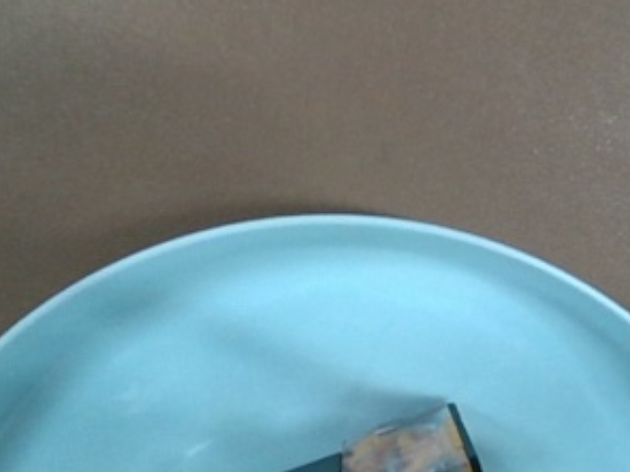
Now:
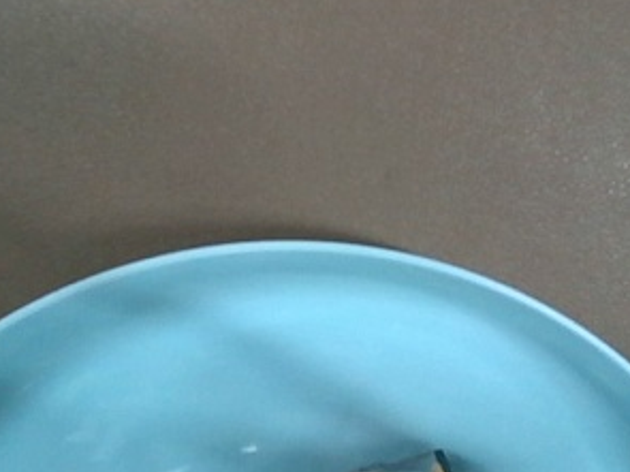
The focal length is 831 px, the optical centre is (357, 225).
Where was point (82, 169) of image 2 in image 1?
[101, 168]
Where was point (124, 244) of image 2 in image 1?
[146, 233]
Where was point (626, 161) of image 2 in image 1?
[610, 117]
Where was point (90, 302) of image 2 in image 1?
[117, 287]
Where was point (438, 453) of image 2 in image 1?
[451, 406]
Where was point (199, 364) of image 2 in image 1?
[223, 338]
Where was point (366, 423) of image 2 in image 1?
[382, 383]
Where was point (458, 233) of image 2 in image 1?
[454, 199]
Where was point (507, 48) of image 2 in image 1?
[486, 20]
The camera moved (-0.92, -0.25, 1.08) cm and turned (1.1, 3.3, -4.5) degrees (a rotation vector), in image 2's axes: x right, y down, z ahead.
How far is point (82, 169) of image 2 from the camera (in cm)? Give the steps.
In image 1: (101, 168)
Lens distortion: small
Without the rotation = (101, 168) rotated by (-1.1, -3.3, 4.5) degrees = (53, 161)
Parallax in x = 53 - 82 = -29 px
Pixels from centre = 53 - 357 = -304 px
Depth = (focal length · move right - pixels from centre · move ahead) / parallax = (831 · (-0.92) - (-304) · 1.08) / (-29) = (-764.52 - (-328.32)) / (-29) = -436.2 / (-29) = 15.0 cm
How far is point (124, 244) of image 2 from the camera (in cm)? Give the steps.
In image 1: (146, 233)
Lens distortion: small
Without the rotation = (146, 233) rotated by (-1.1, -3.3, 4.5) degrees = (94, 230)
Parallax in x = 94 - 124 = -30 px
Pixels from centre = 94 - 357 = -263 px
Depth = (focal length · move right - pixels from centre · move ahead) / parallax = (831 · (-0.92) - (-263) · 1.08) / (-30) = (-764.52 - (-284.04)) / (-30) = -480.48 / (-30) = 16.0 cm
